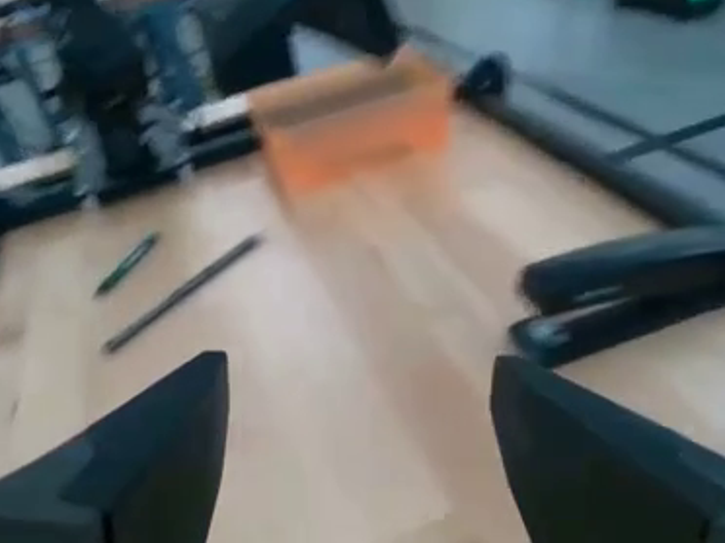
<question>What depth would a depth sensor at the camera report for the point at (x=369, y=372)?</question>
<answer>405 mm.</answer>
<question>Checking: how far is the point at (x=501, y=483) from the point at (x=648, y=203)?</question>
<answer>269 mm.</answer>
<question>Is the point at (x=648, y=203) in front of the point at (x=377, y=372), as seen from the camera?</question>
<answer>No.</answer>
<question>how far away is the point at (x=104, y=172) from the camera in this shot</question>
<answer>651 mm.</answer>
<question>the point at (x=696, y=90) further than 1400 mm from cam</question>
<answer>Yes.</answer>
<question>Is the point at (x=714, y=137) or the point at (x=501, y=483) the nearer one?</question>
<answer>The point at (x=501, y=483).</answer>
<question>Estimate the true distance between the point at (x=696, y=90) and the point at (x=104, y=172).</question>
<answer>2561 mm.</answer>
<question>How far are the point at (x=714, y=137) and the point at (x=369, y=372) from each other?</question>
<answer>2293 mm.</answer>
